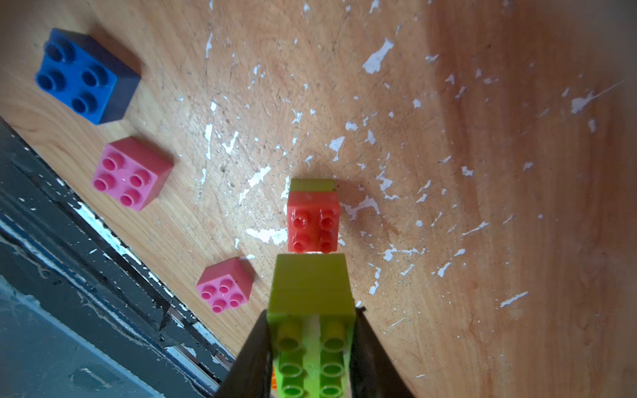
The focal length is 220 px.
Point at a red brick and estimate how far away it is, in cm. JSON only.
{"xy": [313, 222], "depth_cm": 13.4}
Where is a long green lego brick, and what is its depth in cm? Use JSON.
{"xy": [312, 286], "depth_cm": 8.8}
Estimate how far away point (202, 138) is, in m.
0.15
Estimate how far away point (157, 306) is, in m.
0.21
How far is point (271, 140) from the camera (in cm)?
15.2
